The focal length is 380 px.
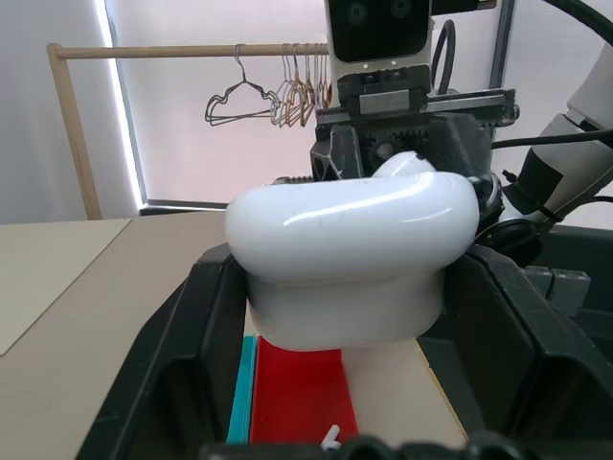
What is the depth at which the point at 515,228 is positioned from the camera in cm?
32.8

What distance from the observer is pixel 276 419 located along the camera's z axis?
0.878 ft

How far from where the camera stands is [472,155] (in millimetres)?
117

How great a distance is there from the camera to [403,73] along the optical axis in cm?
15.5

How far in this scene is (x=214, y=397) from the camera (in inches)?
2.63

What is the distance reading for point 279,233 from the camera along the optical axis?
0.245ft

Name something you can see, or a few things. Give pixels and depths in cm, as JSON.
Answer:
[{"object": "case", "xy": [351, 252], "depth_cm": 7.6}]

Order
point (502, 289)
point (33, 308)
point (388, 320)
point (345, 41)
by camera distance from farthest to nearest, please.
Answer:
point (33, 308)
point (345, 41)
point (388, 320)
point (502, 289)

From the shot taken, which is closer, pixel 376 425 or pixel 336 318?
pixel 336 318

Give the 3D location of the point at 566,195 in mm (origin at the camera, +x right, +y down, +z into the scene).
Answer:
(215, -30, 309)

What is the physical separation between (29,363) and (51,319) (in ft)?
0.238

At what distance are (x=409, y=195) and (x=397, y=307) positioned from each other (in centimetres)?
3.1

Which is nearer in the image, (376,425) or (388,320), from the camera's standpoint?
(388,320)

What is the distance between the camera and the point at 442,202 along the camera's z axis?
7.6 centimetres

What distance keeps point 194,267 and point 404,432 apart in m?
0.232

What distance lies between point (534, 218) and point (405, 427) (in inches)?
8.32

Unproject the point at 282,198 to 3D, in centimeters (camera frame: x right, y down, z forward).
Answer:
(-0.5, -0.7, 7.8)

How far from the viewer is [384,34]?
15.3 cm
